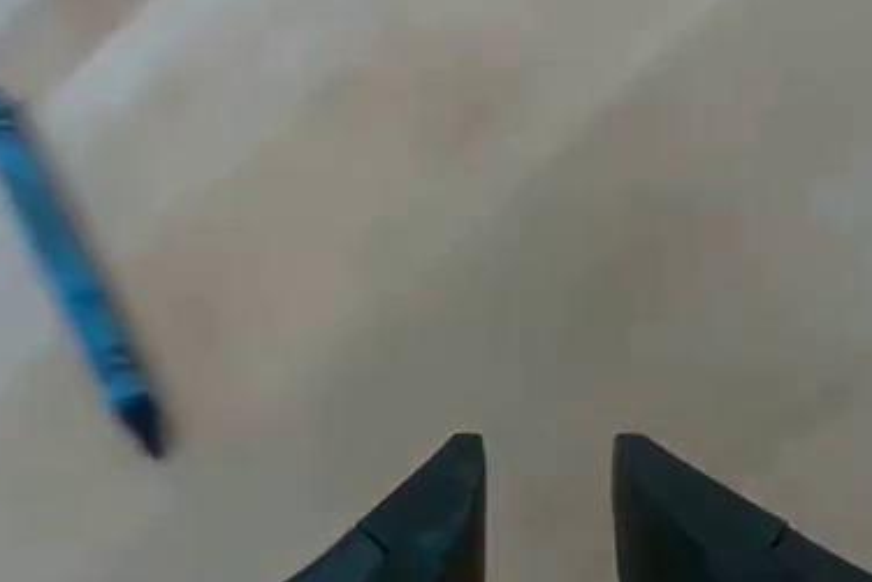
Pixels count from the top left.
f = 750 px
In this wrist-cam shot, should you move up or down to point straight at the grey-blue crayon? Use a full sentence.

To aim directly at the grey-blue crayon, the end effector must shift, in its own camera frame, up.

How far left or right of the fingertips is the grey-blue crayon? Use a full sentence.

Seen from the wrist camera, the grey-blue crayon is offset from the fingertips by 9.9cm left.

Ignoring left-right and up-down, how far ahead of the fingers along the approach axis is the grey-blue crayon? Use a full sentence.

Moving straight along its axis, the tool tip reaches the level of the grey-blue crayon after 5.7cm.

